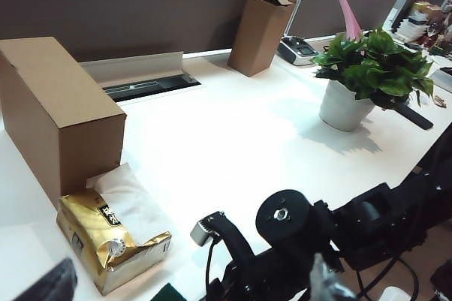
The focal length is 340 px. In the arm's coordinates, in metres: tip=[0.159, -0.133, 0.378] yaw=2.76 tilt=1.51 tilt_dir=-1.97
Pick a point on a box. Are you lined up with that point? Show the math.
Box: pixel (58, 114)
Going straight down, the gripper lands: below the picture
Error right in the picture ≈ -0.171 m
Error up in the picture ≈ 0.315 m
Picture right, in the arm's axes = (cos(yaw), sin(yaw)) = (cos(2.76), sin(2.76)) = (-0.928, 0.372)
Picture up, in the arm's axes = (-sin(yaw), cos(yaw)) = (-0.372, -0.928)
Move = error right × picture right + error up × picture up = -0.171 × (-0.928, 0.372) + 0.315 × (-0.372, -0.928) = (0.042, -0.356) m
Target = tip + move = (0.159, -0.133) + (0.042, -0.356) = (0.201, -0.489) m
Distance to move = √(0.042² + (-0.356)²) = 0.358 m
Lined up (within 0.02 m)? 0.358 ≥ 0.02, so no
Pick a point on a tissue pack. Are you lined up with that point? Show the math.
Tissue pack: pixel (115, 242)
Going straight down, the gripper lands: below the picture
Error right in the picture ≈ -0.071 m
Error up in the picture ≈ 0.233 m
Picture right, in the arm's axes = (cos(yaw), sin(yaw)) = (cos(2.76), sin(2.76)) = (-0.928, 0.372)
Picture up, in the arm's axes = (-sin(yaw), cos(yaw)) = (-0.372, -0.928)
Move = error right × picture right + error up × picture up = -0.071 × (-0.928, 0.372) + 0.233 × (-0.372, -0.928) = (-0.021, -0.243) m
Target = tip + move = (0.159, -0.133) + (-0.021, -0.243) = (0.138, -0.376) m
Distance to move = √((-0.021)² + (-0.243)²) = 0.244 m
Lined up (within 0.02 m)? 0.244 ≥ 0.02, so no
